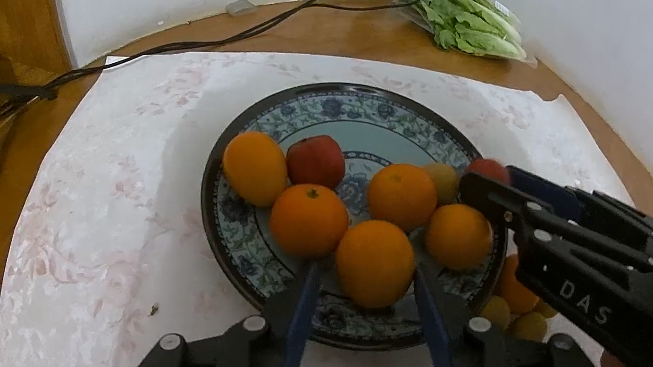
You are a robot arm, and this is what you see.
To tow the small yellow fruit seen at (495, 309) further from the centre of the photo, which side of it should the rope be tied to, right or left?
Right
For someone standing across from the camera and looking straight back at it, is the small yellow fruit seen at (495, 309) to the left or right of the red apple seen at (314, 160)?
Left
